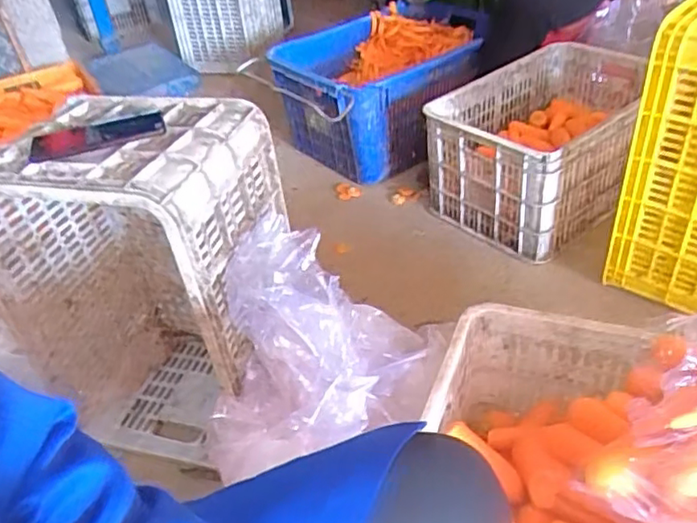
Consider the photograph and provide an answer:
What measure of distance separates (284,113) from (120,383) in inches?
34.84

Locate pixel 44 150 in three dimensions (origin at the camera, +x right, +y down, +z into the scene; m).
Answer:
(-0.402, -0.146, 0.821)

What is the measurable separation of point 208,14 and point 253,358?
1863 millimetres

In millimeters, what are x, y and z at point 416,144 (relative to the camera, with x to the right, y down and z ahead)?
(168, -290, 1519)

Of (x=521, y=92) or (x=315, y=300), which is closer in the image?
(x=315, y=300)

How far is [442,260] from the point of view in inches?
55.58

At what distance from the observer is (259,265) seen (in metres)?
0.87

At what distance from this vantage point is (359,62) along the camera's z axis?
1.83 m

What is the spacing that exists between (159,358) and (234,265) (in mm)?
440

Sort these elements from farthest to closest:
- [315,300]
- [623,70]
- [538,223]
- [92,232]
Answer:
[623,70] → [538,223] → [92,232] → [315,300]

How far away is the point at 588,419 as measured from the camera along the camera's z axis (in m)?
0.68

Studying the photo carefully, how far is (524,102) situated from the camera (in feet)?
4.86

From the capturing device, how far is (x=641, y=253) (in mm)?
1124

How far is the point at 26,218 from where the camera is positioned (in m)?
0.92

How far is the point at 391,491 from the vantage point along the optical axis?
0.43 meters

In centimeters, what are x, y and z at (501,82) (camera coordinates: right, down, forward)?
(36.0, -42.1, 143.5)

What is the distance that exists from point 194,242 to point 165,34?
6.920 feet

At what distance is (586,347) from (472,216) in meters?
0.62

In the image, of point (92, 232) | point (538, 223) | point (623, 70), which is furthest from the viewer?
point (623, 70)

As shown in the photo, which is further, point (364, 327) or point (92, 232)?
point (92, 232)

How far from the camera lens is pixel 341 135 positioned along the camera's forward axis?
61.20 inches

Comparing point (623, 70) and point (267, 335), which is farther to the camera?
point (623, 70)

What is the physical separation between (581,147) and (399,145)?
0.50 m
